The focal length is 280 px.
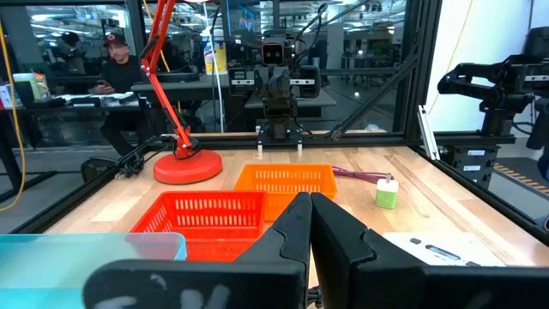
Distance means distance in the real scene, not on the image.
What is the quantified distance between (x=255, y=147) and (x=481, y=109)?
0.64 metres

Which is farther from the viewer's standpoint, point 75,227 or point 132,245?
point 75,227

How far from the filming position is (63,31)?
3.09 metres

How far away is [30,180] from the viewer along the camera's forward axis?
2465mm

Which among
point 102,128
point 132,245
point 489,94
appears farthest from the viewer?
point 102,128

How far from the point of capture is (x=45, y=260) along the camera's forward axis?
12.01 inches

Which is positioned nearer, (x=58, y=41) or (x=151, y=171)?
(x=151, y=171)

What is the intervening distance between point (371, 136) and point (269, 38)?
1.308 feet

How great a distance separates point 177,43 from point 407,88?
2664 mm

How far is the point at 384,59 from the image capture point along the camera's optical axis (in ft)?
10.61

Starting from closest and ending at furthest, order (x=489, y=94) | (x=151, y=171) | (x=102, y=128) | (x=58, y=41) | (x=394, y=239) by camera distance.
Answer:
1. (x=394, y=239)
2. (x=151, y=171)
3. (x=489, y=94)
4. (x=102, y=128)
5. (x=58, y=41)

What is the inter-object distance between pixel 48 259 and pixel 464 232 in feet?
1.74

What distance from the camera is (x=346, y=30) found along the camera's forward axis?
124.90 inches

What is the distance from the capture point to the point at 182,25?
2764mm

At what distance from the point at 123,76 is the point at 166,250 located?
7.833 feet

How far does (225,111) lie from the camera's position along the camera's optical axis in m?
1.06

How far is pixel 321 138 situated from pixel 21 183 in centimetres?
279.8

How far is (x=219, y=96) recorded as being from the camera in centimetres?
103.4

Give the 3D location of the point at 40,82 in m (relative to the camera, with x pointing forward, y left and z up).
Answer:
(1.967, 1.692, 0.534)

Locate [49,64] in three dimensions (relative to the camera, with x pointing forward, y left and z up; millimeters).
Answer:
(3163, 2621, 1066)

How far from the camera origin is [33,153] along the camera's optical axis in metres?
3.17

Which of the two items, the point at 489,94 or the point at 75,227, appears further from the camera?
the point at 489,94

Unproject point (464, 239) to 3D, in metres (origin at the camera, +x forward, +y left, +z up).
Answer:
(0.358, -0.244, -0.107)
